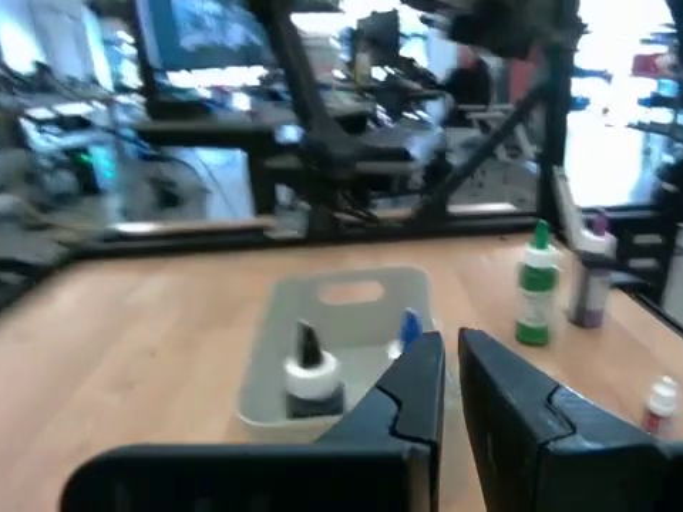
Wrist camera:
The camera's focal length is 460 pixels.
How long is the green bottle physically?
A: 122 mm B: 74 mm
A
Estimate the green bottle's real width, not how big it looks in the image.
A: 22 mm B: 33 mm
B
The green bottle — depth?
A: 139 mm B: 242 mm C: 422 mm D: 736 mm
C
